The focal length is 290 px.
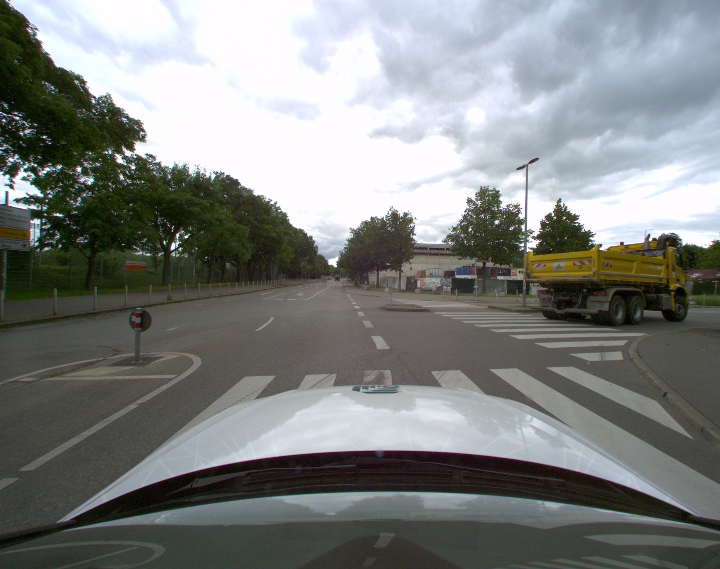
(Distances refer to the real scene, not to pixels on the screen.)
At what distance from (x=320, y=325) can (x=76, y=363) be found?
18.1 ft

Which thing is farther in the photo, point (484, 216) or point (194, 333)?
point (484, 216)

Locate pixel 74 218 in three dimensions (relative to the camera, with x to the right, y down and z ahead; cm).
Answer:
(-1815, -417, 1911)

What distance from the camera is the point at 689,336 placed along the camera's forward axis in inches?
281

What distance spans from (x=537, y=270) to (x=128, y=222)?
25.4 m

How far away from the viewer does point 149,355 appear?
5891 millimetres

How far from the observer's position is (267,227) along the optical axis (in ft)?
147

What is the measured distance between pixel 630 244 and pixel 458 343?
1213cm

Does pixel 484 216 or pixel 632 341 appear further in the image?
pixel 484 216

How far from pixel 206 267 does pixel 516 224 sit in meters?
40.2

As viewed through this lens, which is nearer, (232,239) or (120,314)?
(120,314)

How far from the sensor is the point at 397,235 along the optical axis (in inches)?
1339

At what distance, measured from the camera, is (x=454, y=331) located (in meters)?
8.35

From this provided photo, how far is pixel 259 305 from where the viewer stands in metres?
16.7

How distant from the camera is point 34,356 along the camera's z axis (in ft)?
19.2

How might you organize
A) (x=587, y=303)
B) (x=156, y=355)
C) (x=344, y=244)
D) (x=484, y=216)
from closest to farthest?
(x=156, y=355)
(x=587, y=303)
(x=484, y=216)
(x=344, y=244)

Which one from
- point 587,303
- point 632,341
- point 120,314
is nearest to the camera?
point 632,341

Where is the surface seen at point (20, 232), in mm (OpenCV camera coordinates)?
(-16566, -2547, 14799)

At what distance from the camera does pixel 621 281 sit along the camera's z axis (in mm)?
9719

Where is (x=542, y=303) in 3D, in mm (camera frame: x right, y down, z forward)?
(7279, 760, 11179)

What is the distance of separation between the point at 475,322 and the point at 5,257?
27366mm

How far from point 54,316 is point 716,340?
64.6 feet

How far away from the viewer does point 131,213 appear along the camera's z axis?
2083 centimetres
